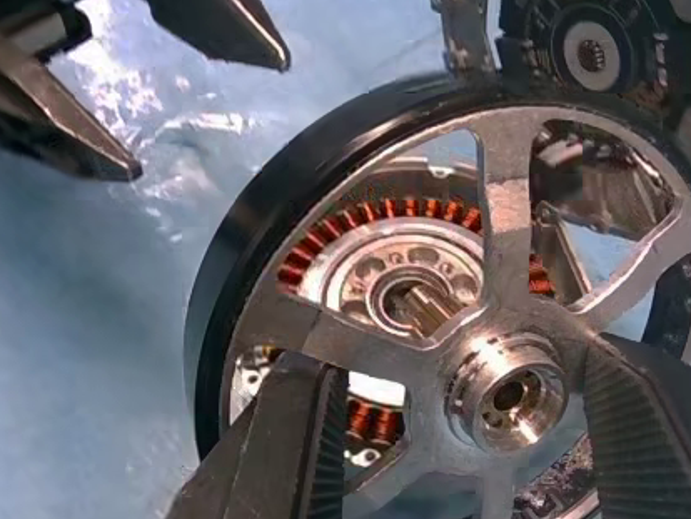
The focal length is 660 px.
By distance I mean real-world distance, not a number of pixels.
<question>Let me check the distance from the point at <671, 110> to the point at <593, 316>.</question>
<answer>59 millimeters</answer>
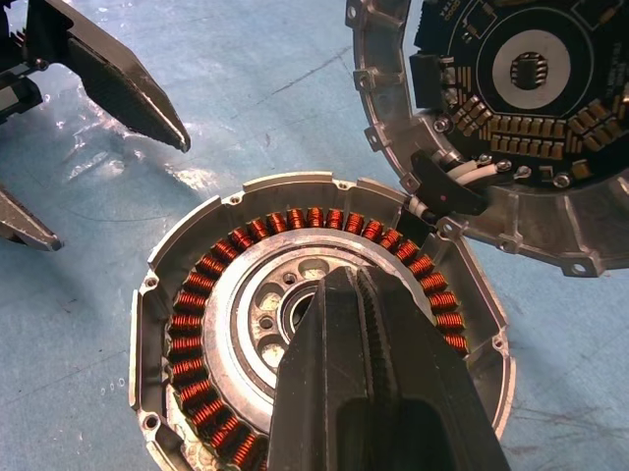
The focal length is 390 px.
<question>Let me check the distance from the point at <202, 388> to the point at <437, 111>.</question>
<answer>95 millimeters</answer>
